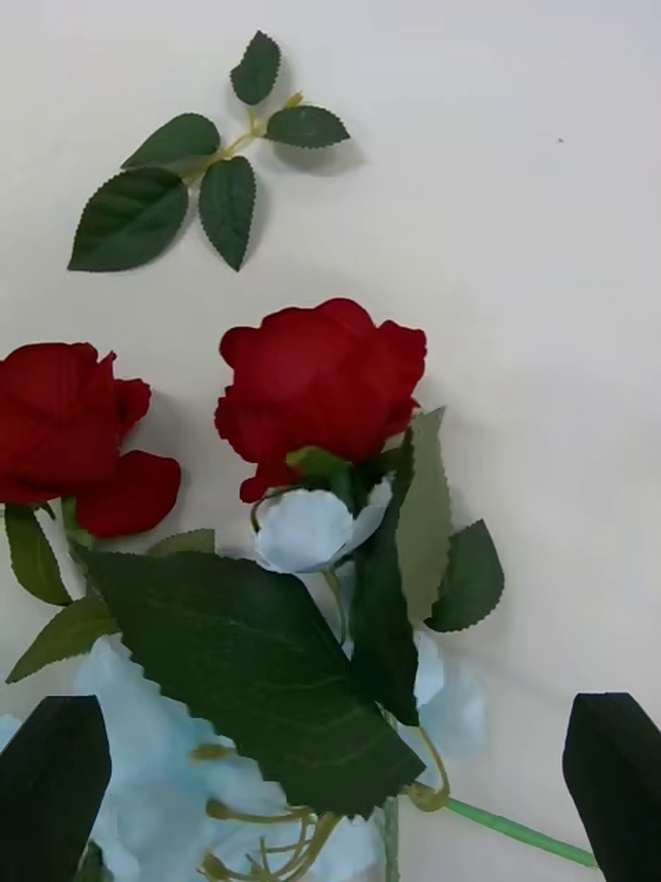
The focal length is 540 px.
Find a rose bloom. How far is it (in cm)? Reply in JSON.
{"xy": [336, 378], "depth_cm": 18.5}
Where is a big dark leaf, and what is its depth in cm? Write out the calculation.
Location: (130, 218)
Opposite edges: (80, 219), (182, 219)
Apparent span = 182 - 80 = 102 px
True span ≈ 5.5 cm
Distance from the camera = focal length × true span / apparent span = 540 × 5.5 / 102 = 29.1 cm
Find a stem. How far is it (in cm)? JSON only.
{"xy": [501, 824], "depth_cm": 21.5}
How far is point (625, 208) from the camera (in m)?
0.237
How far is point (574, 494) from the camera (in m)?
0.227
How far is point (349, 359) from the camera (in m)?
0.186
